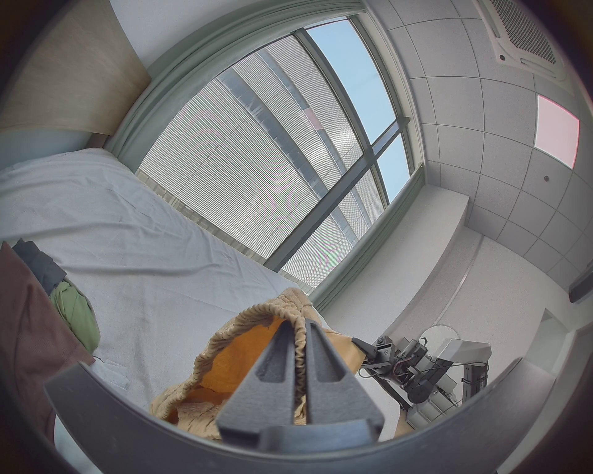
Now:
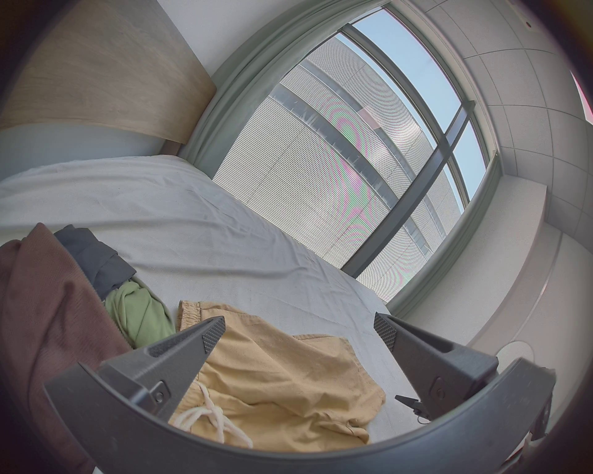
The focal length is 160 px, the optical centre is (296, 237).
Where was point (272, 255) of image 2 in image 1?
[184, 253]
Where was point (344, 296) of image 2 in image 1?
[257, 289]
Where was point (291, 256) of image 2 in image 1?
[204, 253]
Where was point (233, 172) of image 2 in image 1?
[156, 167]
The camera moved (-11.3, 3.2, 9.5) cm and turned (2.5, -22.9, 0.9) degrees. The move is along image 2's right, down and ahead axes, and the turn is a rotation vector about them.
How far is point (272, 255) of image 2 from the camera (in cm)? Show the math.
Same point in image 1: (184, 253)
Lens distortion: too large to triangulate
Depth by eye: about 63.0 cm
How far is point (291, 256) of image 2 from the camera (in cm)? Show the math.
Same point in image 1: (204, 253)
Lens distortion: too large to triangulate
Depth by eye: about 75.7 cm
